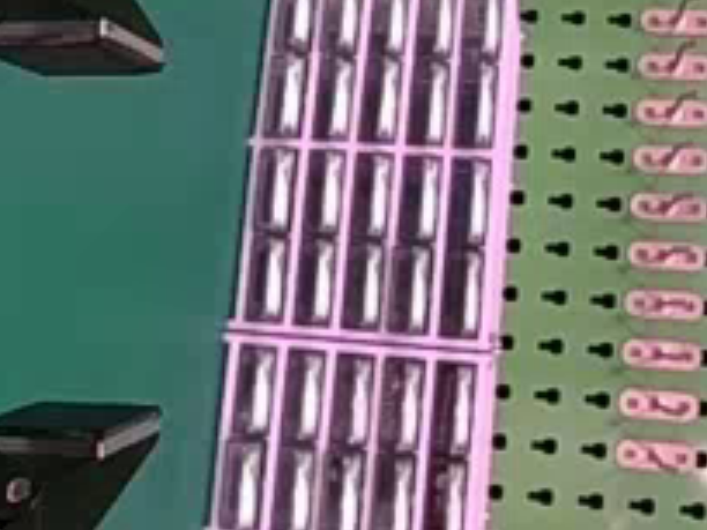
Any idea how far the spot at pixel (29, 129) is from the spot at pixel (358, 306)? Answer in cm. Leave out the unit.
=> 30
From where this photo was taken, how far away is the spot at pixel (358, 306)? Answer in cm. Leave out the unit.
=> 64
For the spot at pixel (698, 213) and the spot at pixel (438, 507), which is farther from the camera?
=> spot at pixel (698, 213)
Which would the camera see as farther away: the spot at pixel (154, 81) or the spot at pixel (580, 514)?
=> spot at pixel (580, 514)
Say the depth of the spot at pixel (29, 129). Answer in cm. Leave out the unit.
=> 42
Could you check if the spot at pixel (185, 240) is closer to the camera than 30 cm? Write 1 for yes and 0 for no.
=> 0
